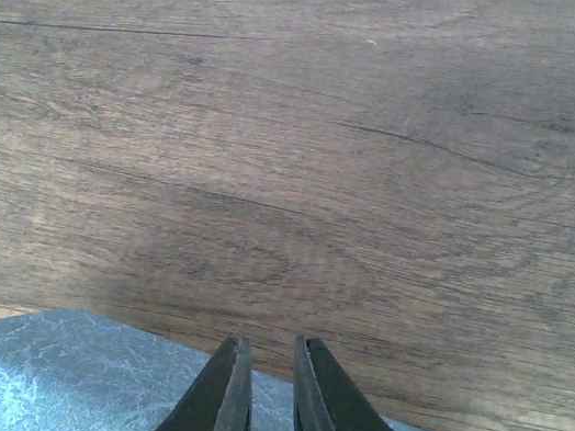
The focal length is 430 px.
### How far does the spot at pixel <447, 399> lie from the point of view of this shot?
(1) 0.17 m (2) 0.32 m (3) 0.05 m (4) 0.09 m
(1)

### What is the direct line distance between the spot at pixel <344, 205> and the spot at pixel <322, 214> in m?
0.01 m

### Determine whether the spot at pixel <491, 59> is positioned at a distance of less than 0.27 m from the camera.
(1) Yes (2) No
(1)

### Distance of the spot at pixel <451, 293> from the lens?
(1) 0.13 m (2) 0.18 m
(2)

